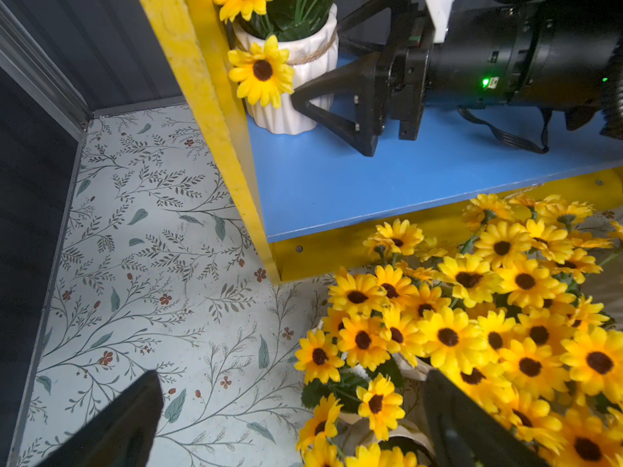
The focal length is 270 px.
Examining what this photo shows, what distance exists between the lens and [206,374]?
30.6 cm

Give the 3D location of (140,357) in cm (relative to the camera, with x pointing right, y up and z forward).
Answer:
(-20.9, -14.2, 31.1)

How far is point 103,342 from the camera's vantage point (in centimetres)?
31.6

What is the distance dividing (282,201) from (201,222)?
20.1 cm

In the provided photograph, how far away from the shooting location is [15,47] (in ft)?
1.21

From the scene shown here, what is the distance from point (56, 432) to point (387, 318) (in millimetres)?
383

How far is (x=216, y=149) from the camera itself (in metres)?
0.12

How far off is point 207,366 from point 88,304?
0.608 ft

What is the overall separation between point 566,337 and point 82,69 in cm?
70.7

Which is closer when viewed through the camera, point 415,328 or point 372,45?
point 415,328

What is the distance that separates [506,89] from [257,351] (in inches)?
12.67

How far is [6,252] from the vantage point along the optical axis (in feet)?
1.09

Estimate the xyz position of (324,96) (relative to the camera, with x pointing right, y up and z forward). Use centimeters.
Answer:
(1.0, 10.7, 22.4)

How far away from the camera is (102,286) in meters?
0.34

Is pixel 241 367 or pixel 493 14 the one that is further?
pixel 241 367

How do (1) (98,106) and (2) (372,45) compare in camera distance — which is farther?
(1) (98,106)

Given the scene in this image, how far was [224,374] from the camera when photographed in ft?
1.00

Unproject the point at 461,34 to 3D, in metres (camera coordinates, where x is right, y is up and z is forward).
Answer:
(0.098, 0.124, 0.185)

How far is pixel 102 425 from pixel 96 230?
41.3cm

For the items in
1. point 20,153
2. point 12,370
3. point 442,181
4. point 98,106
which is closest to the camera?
point 442,181

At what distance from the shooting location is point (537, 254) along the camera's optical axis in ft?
0.90

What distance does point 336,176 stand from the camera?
0.24 metres

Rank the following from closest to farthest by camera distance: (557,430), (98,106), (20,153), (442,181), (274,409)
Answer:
(557,430), (442,181), (274,409), (20,153), (98,106)
